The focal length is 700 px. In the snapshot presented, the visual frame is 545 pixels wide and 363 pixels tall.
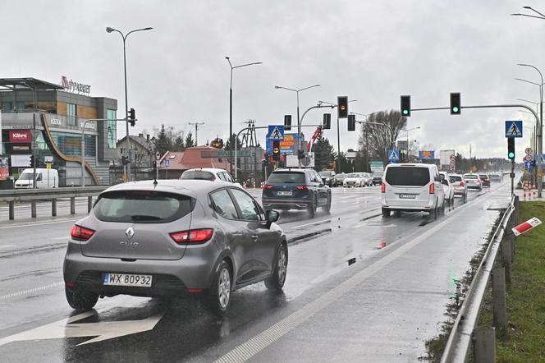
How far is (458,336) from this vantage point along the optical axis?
16.3 feet

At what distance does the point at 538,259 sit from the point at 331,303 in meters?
6.52

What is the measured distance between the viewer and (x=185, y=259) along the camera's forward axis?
7031mm

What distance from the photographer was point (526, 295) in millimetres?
9219

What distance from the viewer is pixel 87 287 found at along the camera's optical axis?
719 cm

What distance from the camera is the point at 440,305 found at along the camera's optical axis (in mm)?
8344

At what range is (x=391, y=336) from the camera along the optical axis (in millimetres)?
6758

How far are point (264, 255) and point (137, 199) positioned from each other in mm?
1924

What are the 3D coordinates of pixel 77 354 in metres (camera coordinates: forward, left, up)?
(5.95, 1.65, -1.46)

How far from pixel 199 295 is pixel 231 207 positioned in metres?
1.36

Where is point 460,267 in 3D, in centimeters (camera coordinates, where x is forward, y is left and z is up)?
(1164, -312, -142)

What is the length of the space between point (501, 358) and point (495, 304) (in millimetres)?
945

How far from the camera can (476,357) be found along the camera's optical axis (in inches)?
186

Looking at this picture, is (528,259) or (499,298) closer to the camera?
(499,298)

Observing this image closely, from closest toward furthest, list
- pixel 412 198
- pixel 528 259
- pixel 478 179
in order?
pixel 528 259 → pixel 412 198 → pixel 478 179

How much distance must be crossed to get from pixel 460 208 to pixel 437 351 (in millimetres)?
26380

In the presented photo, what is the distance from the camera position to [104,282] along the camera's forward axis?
7.12 meters

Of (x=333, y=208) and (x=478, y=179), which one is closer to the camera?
(x=333, y=208)

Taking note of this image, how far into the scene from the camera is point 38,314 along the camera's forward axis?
761 cm

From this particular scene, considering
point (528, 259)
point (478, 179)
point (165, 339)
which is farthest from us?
point (478, 179)

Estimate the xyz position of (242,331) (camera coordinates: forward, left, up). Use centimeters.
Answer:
(684, 29, -146)

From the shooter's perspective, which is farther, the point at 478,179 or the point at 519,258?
the point at 478,179

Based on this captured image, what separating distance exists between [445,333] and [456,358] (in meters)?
2.35
